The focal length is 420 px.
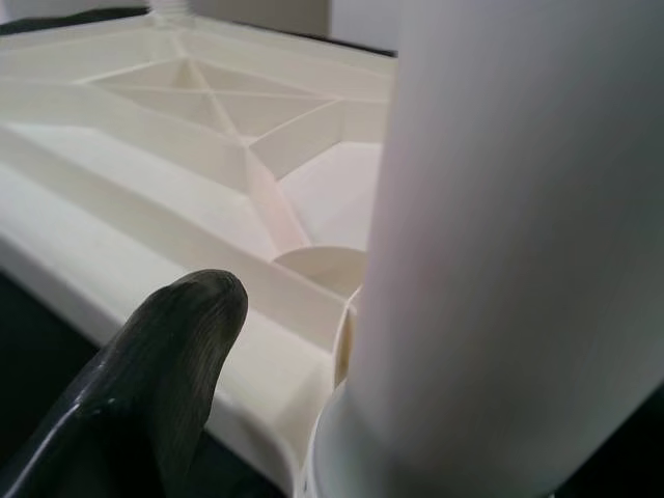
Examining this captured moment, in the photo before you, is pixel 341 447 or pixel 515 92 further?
pixel 341 447

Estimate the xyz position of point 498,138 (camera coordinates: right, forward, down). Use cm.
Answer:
(1.9, 4.8, -1.2)

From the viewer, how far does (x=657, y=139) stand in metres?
0.045

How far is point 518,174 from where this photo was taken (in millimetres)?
49

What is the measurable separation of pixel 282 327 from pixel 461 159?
100mm

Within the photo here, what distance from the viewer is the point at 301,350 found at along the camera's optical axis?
0.428ft

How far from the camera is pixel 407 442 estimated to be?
66mm

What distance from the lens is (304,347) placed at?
13.2 cm

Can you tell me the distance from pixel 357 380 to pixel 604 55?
5.4 centimetres

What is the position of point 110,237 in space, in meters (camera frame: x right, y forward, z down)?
(-0.091, 0.174, -0.002)

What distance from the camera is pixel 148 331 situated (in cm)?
6.6

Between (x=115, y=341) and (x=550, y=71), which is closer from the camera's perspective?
(x=550, y=71)

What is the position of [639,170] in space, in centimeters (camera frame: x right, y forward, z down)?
(3.4, 4.7, -0.8)

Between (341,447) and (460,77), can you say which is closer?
(460,77)

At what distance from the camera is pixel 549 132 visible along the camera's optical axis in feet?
0.153

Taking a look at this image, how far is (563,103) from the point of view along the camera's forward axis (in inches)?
1.79

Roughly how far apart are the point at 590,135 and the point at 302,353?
102 millimetres

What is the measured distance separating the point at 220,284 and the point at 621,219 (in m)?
0.068

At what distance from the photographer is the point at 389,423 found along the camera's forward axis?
0.066 meters

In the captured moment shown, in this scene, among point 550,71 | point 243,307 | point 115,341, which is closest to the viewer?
point 550,71

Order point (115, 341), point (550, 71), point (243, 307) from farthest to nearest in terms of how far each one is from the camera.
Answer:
point (243, 307) > point (115, 341) > point (550, 71)
